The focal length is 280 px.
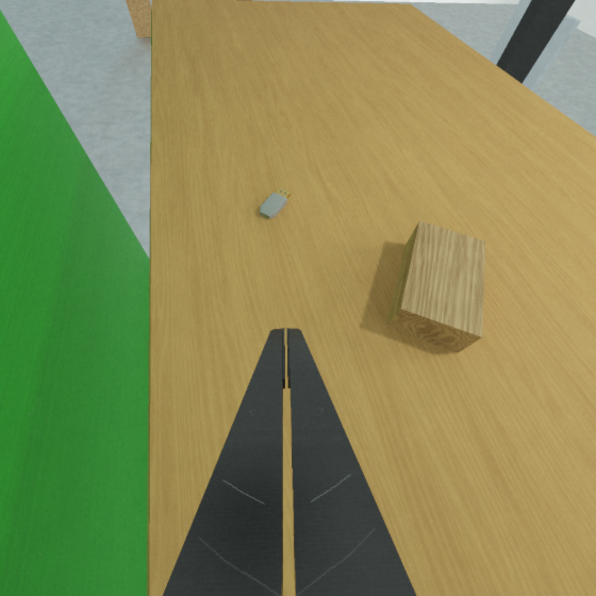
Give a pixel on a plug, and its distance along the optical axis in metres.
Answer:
(275, 203), 0.272 metres

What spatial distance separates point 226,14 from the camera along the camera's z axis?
56.1 cm

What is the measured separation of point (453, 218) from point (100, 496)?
0.802 metres

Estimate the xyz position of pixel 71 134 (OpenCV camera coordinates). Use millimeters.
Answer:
(-595, -430, 737)

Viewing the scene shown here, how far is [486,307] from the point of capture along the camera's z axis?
0.235 metres

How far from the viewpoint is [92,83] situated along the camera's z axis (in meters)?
1.969

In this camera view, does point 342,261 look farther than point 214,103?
No

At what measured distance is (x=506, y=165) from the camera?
0.348 m

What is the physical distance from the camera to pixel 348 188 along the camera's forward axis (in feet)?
0.994

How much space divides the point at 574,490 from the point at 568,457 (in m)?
0.018

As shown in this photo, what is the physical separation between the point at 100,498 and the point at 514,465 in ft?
2.424

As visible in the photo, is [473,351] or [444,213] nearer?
[473,351]

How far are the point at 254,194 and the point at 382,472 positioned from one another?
261mm

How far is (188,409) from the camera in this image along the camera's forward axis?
178 mm

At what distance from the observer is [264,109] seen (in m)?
0.379

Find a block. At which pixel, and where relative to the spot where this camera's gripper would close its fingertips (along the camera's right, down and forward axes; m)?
(440, 288), offset (0.108, -0.018, 0.111)

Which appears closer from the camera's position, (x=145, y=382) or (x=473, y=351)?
(x=473, y=351)

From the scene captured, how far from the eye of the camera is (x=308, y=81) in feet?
1.414

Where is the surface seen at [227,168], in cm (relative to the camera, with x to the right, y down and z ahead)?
(-7.7, -14.1, 30.7)
